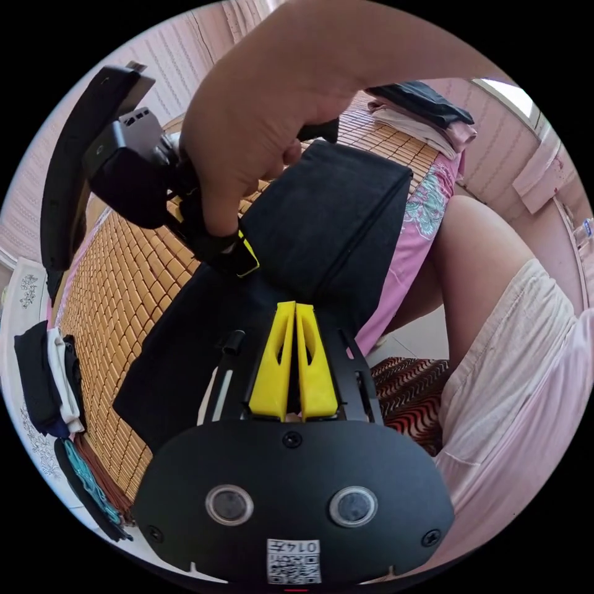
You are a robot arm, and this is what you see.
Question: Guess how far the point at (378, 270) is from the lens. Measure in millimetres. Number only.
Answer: 181

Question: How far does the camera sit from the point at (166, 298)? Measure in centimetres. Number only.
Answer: 21.5

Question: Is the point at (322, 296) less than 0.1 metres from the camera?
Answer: No

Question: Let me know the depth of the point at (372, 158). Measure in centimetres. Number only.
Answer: 19.6

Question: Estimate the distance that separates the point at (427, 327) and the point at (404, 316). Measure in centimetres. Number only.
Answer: 36.4

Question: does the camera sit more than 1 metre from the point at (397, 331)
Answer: No

